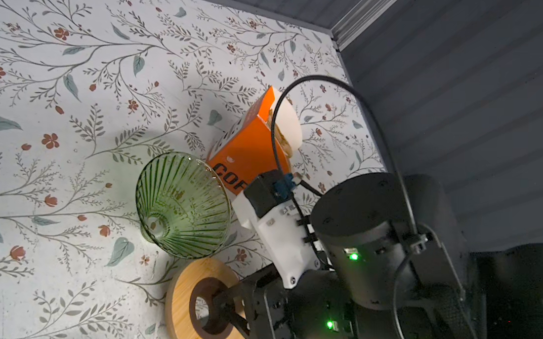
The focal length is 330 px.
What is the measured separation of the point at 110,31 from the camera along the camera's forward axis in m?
0.409

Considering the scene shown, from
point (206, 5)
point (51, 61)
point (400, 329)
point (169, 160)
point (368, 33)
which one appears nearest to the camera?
point (400, 329)

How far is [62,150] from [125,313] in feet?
0.541

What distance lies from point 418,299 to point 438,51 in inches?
25.09

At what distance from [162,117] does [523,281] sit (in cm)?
36.1

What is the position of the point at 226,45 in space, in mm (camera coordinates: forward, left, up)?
(551, 76, 184)

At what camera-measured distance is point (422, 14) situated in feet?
2.457

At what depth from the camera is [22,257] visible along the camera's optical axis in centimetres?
24.9

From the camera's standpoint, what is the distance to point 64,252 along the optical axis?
0.273 m

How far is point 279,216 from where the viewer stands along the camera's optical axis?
0.938 ft

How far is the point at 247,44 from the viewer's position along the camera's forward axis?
589 millimetres

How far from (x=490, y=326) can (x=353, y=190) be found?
0.102m

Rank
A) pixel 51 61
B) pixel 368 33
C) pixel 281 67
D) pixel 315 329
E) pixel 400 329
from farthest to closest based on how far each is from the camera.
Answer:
pixel 368 33 → pixel 281 67 → pixel 51 61 → pixel 315 329 → pixel 400 329

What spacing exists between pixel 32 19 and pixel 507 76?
0.719 metres

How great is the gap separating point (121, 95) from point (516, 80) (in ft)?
2.082

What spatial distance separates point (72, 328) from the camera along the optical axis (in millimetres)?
253

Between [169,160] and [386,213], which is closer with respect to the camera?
[386,213]

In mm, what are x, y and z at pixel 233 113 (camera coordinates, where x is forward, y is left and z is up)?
(499, 59, 76)

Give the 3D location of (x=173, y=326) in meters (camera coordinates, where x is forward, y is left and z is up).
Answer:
(0.287, 0.091, -0.137)

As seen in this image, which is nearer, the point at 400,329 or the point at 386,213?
the point at 386,213

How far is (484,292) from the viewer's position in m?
0.223

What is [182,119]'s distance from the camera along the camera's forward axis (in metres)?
0.429

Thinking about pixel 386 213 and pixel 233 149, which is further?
pixel 233 149
